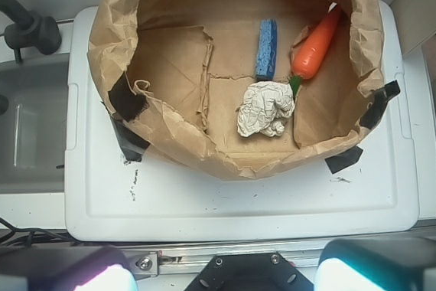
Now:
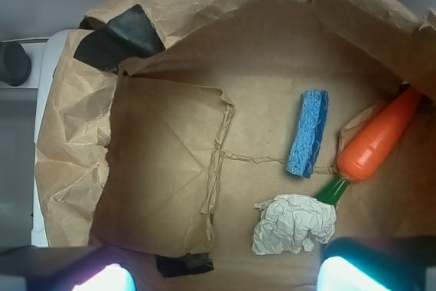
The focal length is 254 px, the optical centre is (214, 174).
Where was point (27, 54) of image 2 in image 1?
[59, 31]
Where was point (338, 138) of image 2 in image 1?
[290, 56]
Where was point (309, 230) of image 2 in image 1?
[274, 100]
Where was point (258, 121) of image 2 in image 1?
[232, 51]
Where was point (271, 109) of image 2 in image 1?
[240, 42]
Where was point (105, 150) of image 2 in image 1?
[135, 30]
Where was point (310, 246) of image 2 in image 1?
[281, 128]
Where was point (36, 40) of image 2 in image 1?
[64, 22]
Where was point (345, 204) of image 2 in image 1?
[303, 99]
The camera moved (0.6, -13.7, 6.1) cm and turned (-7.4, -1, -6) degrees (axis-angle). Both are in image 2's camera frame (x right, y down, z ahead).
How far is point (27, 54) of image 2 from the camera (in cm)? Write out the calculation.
Same point in image 1: (59, 31)
Lens distortion: too large to triangulate
Depth ≈ 23.8 cm
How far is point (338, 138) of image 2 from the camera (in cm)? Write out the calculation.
Same point in image 1: (290, 56)
Lens distortion: small
Corrected for the turn = (290, 56) rotated by (7.4, 1, 6) degrees = (315, 22)
Parallax in y = 22 - 138 = -116 px
Pixels from centre = 22 - 174 = -152 px
Depth = (focal length · move down - pixels from centre · move ahead) / parallax = (254 · (-13.7) - (-152) · 6.1) / (-116) = (-3479.8 - (-927.2)) / (-116) = -2552.6 / (-116) = 22.0 cm
